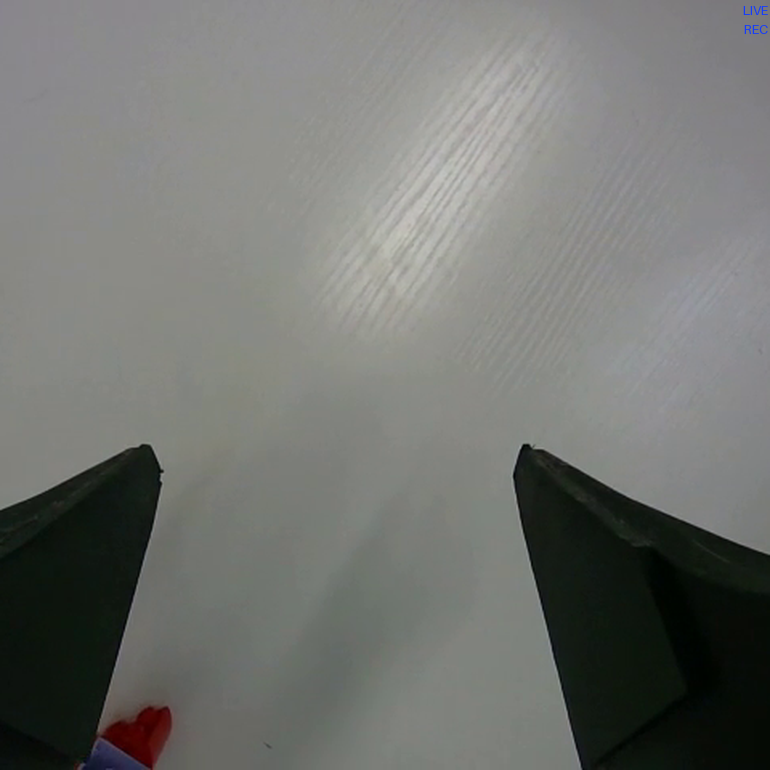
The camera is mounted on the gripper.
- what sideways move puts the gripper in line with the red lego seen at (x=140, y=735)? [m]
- 0.094m left
